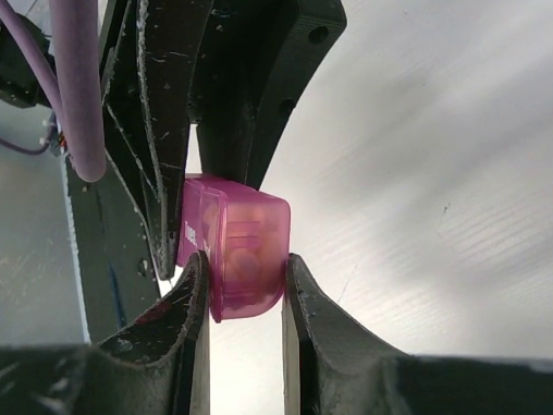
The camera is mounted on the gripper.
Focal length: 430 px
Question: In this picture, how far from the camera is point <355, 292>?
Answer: 29.9 cm.

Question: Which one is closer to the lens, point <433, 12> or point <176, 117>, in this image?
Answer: Point <176, 117>.

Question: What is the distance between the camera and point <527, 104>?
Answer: 25.7 cm.

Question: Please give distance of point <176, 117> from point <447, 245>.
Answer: 19.3 cm.

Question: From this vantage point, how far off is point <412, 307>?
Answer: 27.6 cm.

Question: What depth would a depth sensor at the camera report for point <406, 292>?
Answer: 27.9 cm.

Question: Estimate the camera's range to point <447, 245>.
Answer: 27.0 cm.

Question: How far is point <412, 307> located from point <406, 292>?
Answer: 1.0 cm.

